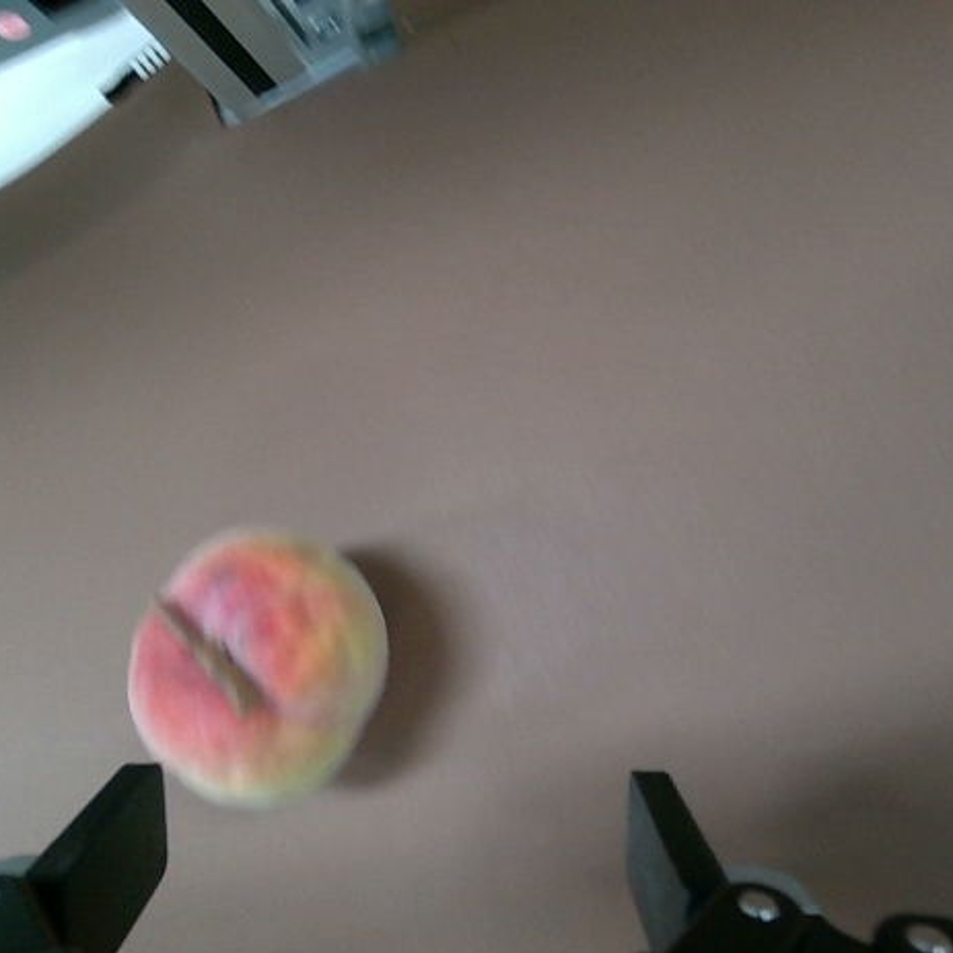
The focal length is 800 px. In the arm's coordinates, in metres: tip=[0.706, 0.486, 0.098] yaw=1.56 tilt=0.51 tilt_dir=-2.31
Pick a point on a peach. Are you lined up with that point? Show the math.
Peach: at (260, 643)
Where the gripper would land: (537, 746)
Offset right in the image ≈ -0.058 m
Offset up in the image ≈ 0.031 m
Image right, in the arm's axes = (cos(yaw), sin(yaw)) = (cos(1.56), sin(1.56)) = (0.011, 1.000)
Image up, in the arm's axes = (-sin(yaw), cos(yaw)) = (-1.000, 0.011)
Move = offset right × image right + offset up × image up = -0.058 × (0.011, 1.000) + 0.031 × (-1.000, 0.011) = (-0.032, -0.058) m
New position = tip + move = (0.706, 0.486) + (-0.032, -0.058) = (0.674, 0.428) m
Distance to move = √((-0.032)² + (-0.058)²) = 0.066 m
Lined up (within 0.02 m)? 0.066 ≥ 0.02, so no
